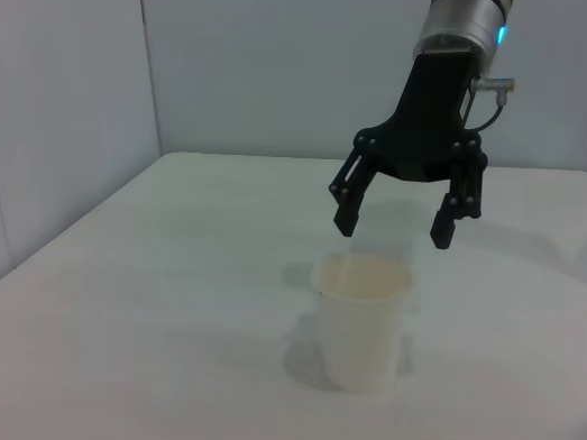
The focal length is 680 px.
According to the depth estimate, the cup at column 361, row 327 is 0.452 m from the camera.
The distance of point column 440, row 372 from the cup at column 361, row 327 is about 0.096 m.
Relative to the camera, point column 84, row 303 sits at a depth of 0.600 m.
